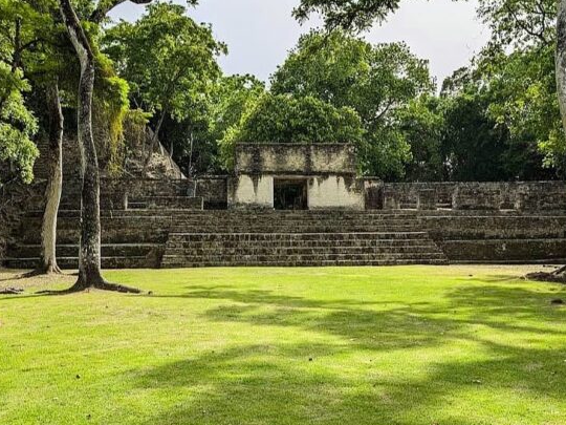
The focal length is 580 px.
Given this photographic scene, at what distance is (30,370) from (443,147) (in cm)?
3290

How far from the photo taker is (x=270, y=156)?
69.5 ft

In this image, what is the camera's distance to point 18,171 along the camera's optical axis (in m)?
17.7

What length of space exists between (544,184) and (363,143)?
8.41 m

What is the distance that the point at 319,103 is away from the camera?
25.9 meters

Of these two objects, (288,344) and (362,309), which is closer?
(288,344)

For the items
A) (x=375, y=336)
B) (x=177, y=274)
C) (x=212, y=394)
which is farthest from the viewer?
(x=177, y=274)

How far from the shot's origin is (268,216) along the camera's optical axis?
56.6 ft

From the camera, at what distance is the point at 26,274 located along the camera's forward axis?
11.3 meters

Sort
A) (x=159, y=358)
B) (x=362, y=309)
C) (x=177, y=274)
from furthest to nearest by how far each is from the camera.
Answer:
(x=177, y=274) → (x=362, y=309) → (x=159, y=358)

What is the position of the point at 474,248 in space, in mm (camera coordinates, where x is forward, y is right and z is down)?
(14942, 4908, 921)

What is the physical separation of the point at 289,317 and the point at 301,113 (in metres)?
20.6

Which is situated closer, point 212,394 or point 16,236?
point 212,394

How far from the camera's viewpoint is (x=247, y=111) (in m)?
27.1

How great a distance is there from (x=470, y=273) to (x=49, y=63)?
8705mm

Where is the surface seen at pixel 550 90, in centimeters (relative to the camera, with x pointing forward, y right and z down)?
(1044, 472, -214)

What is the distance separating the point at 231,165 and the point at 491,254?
594 inches

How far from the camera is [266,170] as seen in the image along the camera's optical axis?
69.2ft

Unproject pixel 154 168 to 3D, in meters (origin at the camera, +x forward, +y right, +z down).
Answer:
(25.63, -5.65, -1.93)

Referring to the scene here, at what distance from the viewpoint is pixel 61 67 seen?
1044 centimetres

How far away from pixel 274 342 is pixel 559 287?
20.1 ft

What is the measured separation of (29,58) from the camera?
36.2 feet

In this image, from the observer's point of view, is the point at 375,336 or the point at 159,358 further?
the point at 375,336
